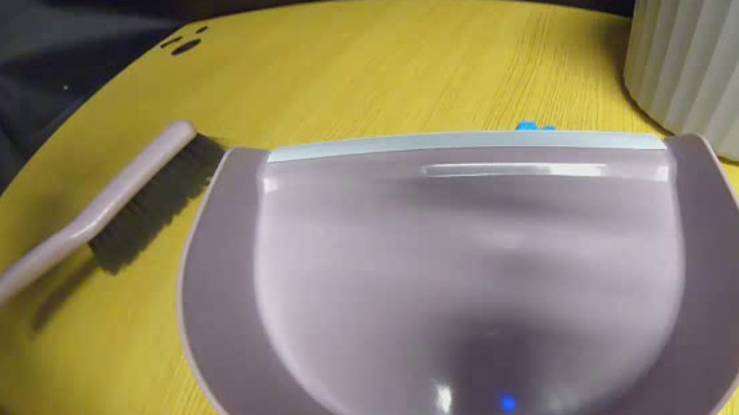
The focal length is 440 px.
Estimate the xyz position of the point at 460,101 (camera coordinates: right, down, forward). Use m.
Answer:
(0.076, -0.109, 0.369)

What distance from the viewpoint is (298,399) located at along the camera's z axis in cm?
14.6

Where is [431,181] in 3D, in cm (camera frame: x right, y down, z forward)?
(2.6, -1.2, 18.1)

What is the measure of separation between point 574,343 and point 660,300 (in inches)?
1.61

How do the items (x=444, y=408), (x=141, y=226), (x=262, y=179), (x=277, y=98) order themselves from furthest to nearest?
(x=277, y=98) > (x=141, y=226) > (x=262, y=179) > (x=444, y=408)

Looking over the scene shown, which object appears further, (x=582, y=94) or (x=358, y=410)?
(x=582, y=94)

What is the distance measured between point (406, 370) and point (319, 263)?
0.064 m

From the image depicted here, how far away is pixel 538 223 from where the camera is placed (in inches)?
6.44

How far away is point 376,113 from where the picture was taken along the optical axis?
38.5cm

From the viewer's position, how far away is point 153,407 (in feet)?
0.735

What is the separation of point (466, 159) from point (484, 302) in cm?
6.8

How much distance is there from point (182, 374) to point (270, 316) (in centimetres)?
11.9

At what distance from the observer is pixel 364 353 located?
0.161 m

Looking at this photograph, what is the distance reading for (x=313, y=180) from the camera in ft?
0.653

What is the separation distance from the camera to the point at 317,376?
15.9cm

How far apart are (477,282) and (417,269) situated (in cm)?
2.6

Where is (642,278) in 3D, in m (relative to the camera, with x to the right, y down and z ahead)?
(0.107, 0.029, 0.142)

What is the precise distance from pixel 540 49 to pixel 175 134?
1.210 ft

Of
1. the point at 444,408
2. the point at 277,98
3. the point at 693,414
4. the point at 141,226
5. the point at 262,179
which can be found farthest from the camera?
the point at 277,98

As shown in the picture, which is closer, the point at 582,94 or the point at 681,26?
the point at 681,26

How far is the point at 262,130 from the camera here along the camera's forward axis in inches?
15.93

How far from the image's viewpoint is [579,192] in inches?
6.38

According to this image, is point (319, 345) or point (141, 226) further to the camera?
point (141, 226)
